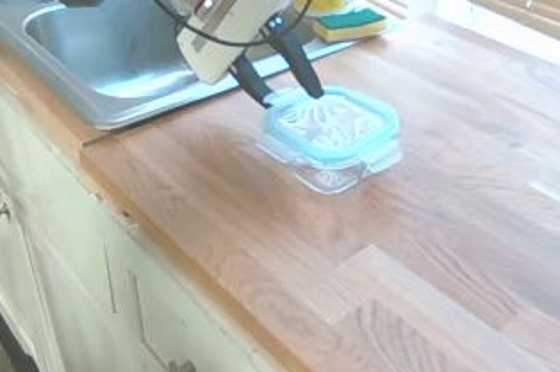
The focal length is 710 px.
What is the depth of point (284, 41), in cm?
77.5
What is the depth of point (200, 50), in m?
0.858
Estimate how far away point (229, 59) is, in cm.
83.3
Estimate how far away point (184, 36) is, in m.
0.864
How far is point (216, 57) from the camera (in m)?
0.844
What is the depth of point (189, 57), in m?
0.876
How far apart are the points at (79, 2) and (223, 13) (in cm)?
15.9
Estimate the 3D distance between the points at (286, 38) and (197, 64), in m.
0.149
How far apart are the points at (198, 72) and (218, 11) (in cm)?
9.9
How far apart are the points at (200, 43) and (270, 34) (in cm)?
11.5
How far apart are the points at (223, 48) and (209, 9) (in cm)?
4.9
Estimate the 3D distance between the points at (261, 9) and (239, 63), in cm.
9.8
